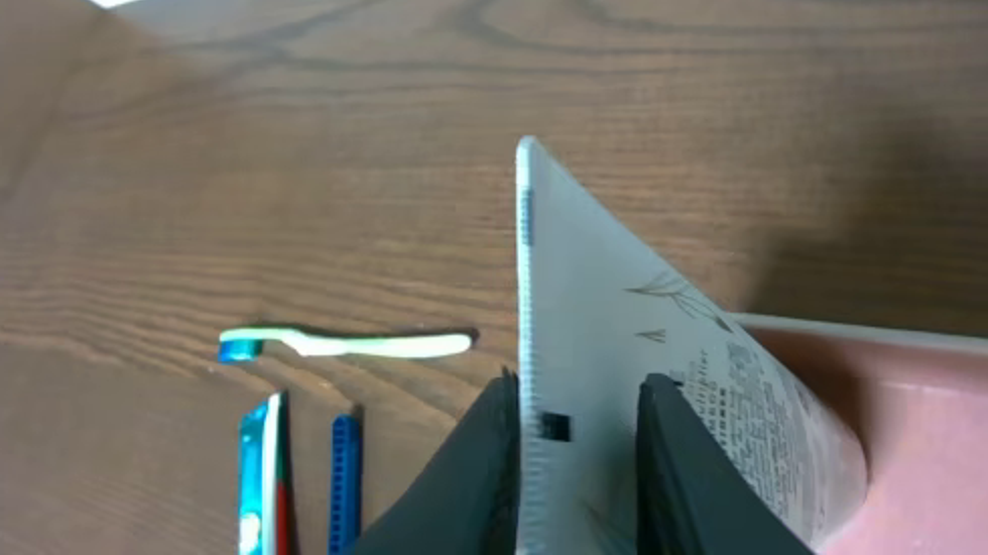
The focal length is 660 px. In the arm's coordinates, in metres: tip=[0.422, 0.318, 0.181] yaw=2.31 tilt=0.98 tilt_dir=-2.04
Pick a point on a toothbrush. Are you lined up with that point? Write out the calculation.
Toothbrush: at (242, 340)
Going straight down, the gripper lands at: (812, 479)
Gap right in the image ≈ -0.314 m
Gap up in the image ≈ 0.081 m
Image right, in the arm's axes = (cos(yaw), sin(yaw)) = (cos(2.31), sin(2.31)) = (-0.674, 0.739)
Image up, in the arm's axes = (-sin(yaw), cos(yaw)) = (-0.739, -0.674)
Move = gap right · image right + gap up · image up = -0.314 · (-0.674, 0.739) + 0.081 · (-0.739, -0.674) = (0.152, -0.287) m
New position = tip + move = (0.422, 0.318) + (0.152, -0.287) = (0.574, 0.031) m
Length of the move = √(0.152² + (-0.287)²) = 0.325 m
Lined up (within 0.02 m)? 0.325 ≥ 0.02, so no
